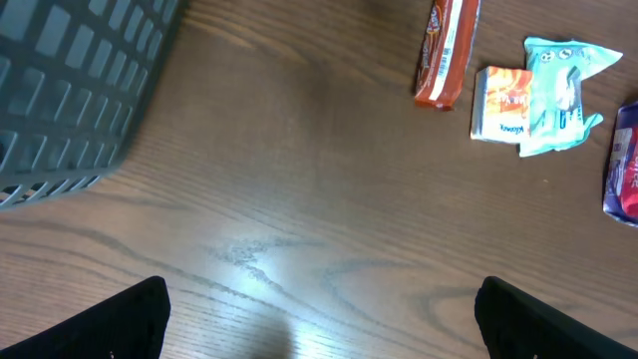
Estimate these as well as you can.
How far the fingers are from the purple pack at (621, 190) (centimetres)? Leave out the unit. 41.2
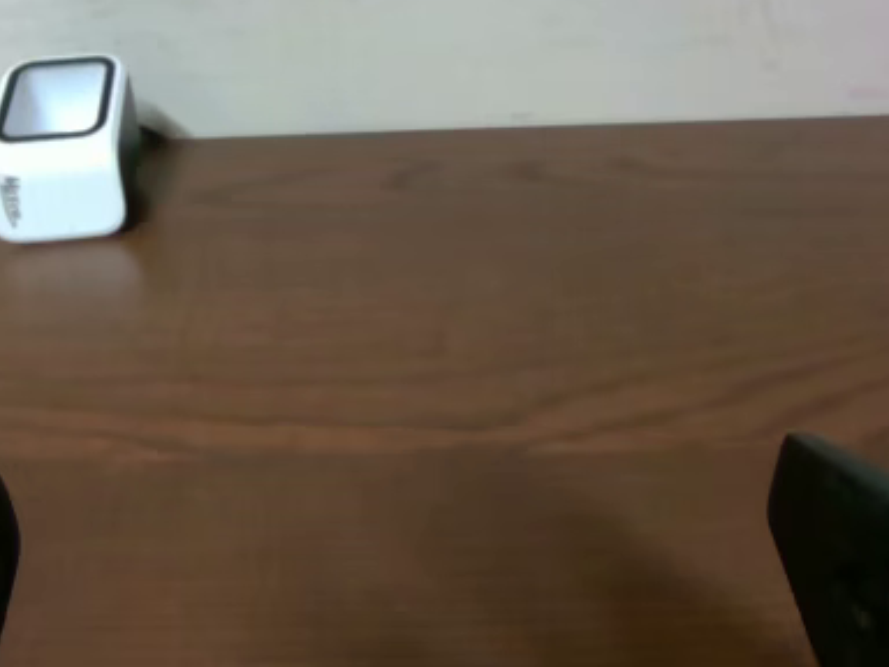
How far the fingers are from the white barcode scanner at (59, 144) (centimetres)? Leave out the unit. 42.6
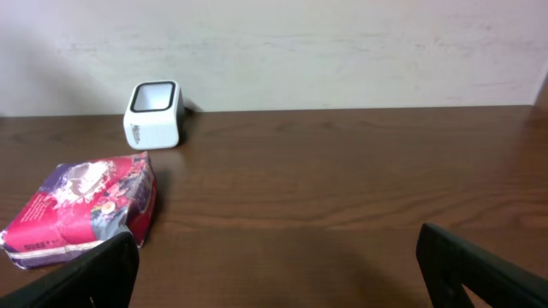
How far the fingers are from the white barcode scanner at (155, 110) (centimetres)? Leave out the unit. 43.3
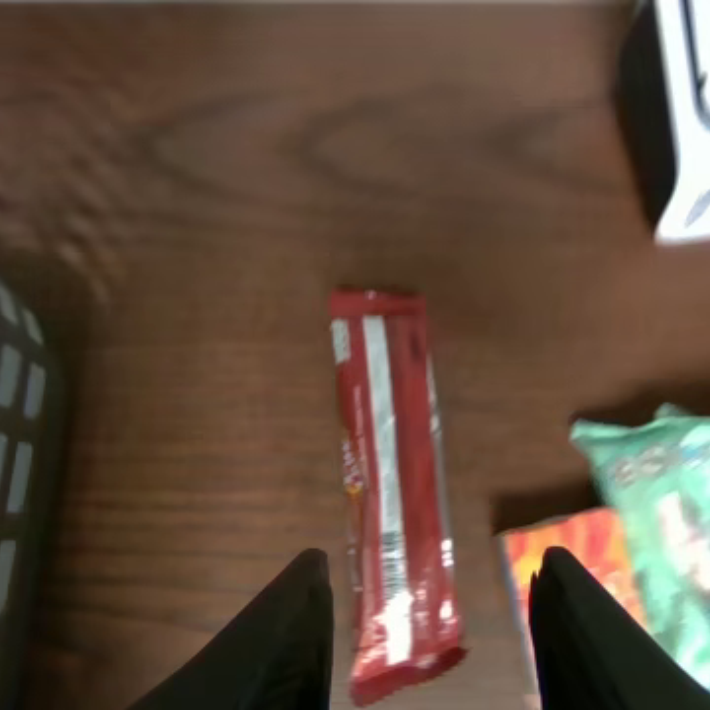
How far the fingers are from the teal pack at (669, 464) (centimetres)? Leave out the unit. 19.5
